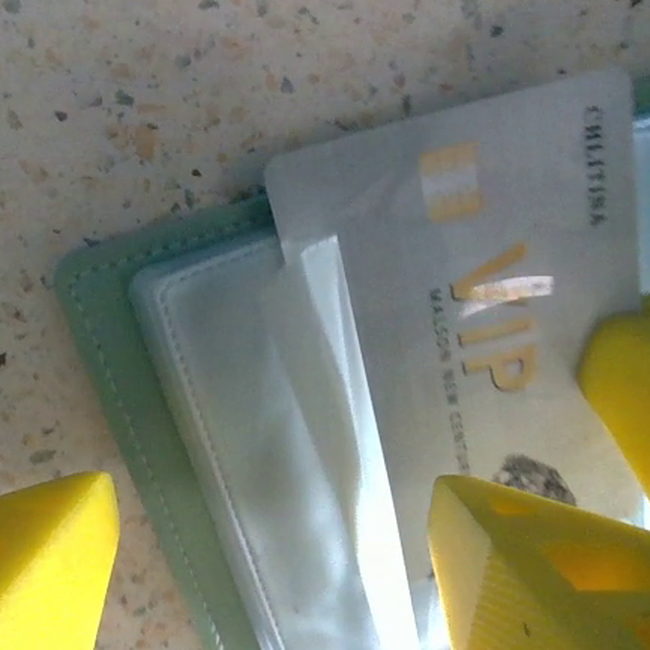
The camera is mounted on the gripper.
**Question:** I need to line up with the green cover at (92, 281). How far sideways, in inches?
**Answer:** Estimate: 1.2 in left.

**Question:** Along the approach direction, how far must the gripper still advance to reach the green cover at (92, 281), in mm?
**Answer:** 20 mm along the approach axis.

